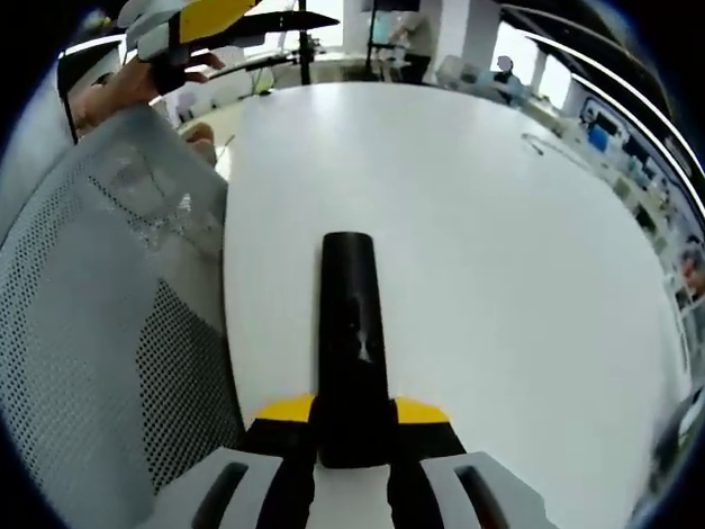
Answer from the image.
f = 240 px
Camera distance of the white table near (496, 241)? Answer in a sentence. The depth of the white table near (496, 241) is 194 mm.
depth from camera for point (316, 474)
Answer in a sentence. Point (316, 474) is at a depth of 90 mm.
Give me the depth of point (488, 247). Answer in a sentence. Point (488, 247) lies at roughly 189 mm from the camera.
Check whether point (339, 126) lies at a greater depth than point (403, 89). no
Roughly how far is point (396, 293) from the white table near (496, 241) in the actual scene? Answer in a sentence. The estimated distance from the white table near (496, 241) to point (396, 293) is 119 mm.
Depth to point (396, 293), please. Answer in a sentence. From the look of it, point (396, 293) is 159 mm from the camera.
